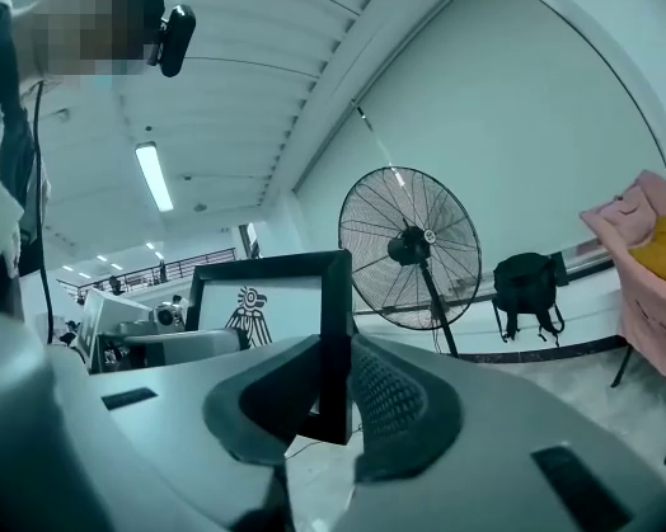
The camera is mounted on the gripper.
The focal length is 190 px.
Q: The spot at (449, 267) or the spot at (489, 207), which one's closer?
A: The spot at (449, 267).
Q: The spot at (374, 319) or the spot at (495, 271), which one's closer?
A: The spot at (495, 271).
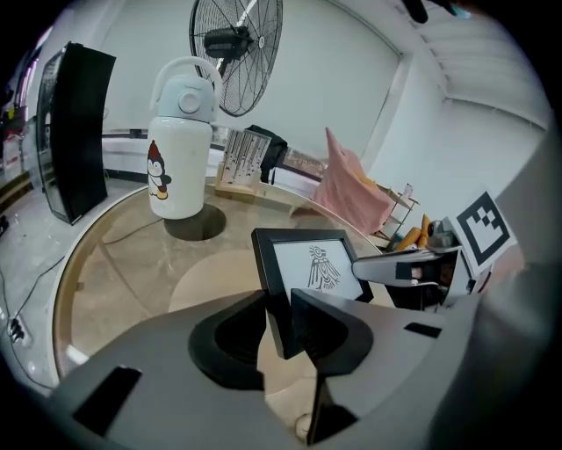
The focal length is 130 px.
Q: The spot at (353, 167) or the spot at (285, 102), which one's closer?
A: The spot at (285, 102).
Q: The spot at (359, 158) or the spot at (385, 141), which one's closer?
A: The spot at (385, 141).
